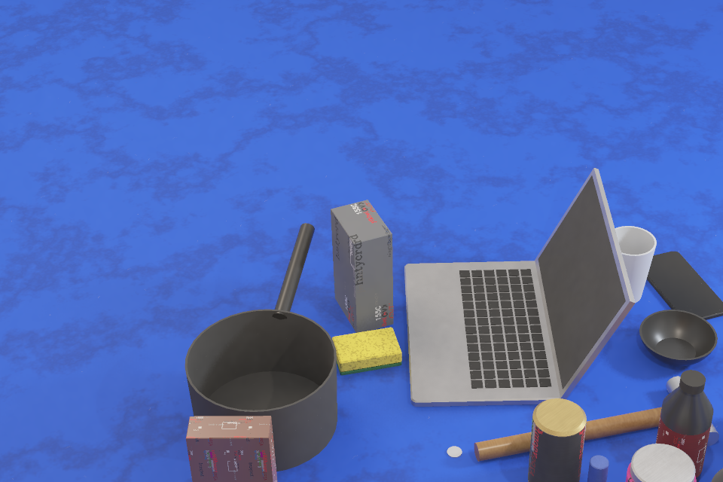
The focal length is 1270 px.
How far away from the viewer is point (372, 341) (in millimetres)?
1826

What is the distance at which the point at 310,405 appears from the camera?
1623 mm

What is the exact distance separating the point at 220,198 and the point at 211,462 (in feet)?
2.434

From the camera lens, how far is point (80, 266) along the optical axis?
6.652ft

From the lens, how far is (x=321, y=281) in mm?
1981

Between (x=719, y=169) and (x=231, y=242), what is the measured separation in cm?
85.4

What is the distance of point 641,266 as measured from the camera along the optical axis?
186.7cm

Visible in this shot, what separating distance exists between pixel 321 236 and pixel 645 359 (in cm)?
56.6

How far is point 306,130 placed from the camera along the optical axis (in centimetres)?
233.6

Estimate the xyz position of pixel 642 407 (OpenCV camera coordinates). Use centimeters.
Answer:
(38.7, 22.9, 174.3)

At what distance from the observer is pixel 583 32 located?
8.576ft

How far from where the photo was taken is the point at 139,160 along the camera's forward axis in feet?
7.450

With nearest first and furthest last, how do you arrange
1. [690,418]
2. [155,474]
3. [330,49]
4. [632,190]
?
[690,418], [155,474], [632,190], [330,49]

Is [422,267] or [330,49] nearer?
[422,267]

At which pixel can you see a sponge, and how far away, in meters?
(367, 351), 1.810 meters

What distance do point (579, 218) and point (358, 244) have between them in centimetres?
34.3

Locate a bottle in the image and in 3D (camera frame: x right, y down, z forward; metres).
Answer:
[687,419], at (0.399, 0.218, 1.554)

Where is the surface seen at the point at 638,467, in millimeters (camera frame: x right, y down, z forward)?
(329, 269, 1506)

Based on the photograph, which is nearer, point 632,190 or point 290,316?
point 290,316
